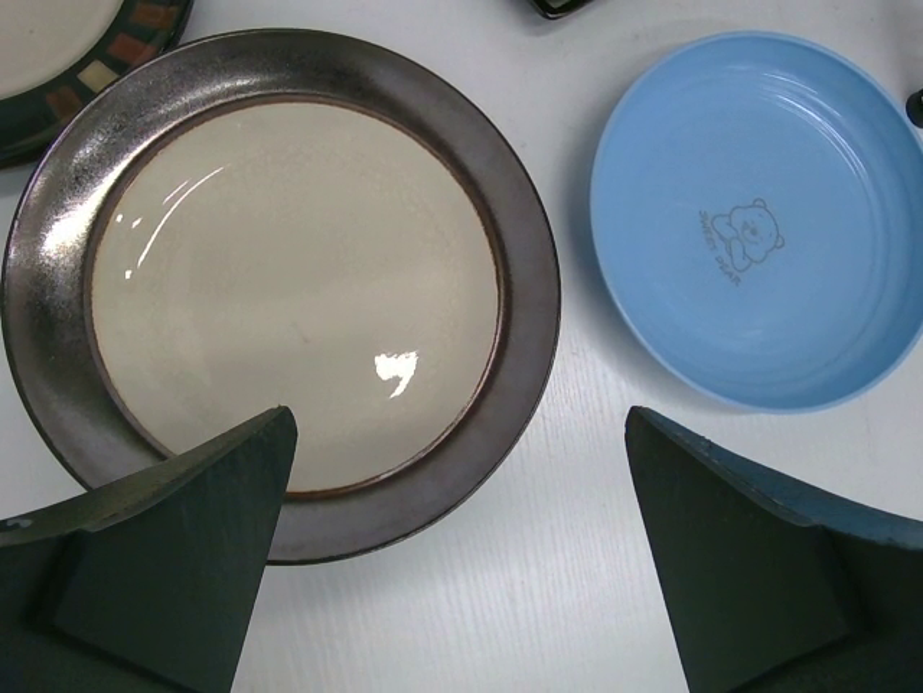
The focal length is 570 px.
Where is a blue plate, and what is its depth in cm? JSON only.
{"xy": [757, 195], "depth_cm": 31.1}
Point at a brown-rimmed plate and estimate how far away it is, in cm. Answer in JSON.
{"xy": [94, 383], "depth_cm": 22.6}
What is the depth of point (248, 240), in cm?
25.1
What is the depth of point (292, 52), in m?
0.242
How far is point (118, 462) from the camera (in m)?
0.221
